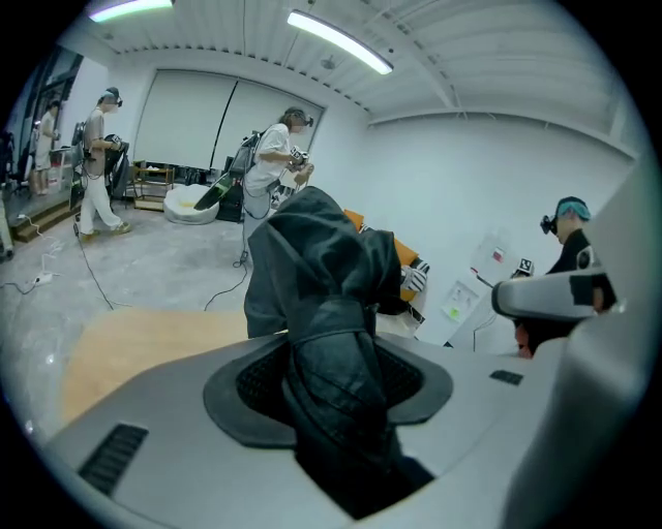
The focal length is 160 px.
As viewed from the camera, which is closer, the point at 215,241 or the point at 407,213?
the point at 215,241

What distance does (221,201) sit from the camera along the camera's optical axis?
2.128 metres

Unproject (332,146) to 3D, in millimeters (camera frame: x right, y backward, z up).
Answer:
(54, -2651, 2229)

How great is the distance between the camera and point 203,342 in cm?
35.7

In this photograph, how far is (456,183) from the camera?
1.373 m

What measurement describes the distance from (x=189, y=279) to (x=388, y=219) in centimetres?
247.6

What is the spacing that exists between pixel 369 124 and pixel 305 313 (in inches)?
155.94

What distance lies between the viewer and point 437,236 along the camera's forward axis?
1.579 meters

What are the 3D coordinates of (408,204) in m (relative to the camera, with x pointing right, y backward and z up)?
(1.077, -1.948, 0.772)

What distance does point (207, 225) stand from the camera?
6.169 ft

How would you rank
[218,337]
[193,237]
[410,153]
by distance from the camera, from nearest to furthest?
[218,337] → [193,237] → [410,153]

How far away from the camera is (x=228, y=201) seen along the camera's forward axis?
217.3cm

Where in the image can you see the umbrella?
[326,311]

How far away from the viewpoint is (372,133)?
103.49 inches

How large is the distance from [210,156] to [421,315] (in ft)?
13.224

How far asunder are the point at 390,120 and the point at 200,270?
3711 mm

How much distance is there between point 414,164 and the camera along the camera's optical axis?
73.29 inches

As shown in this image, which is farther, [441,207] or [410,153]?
[410,153]
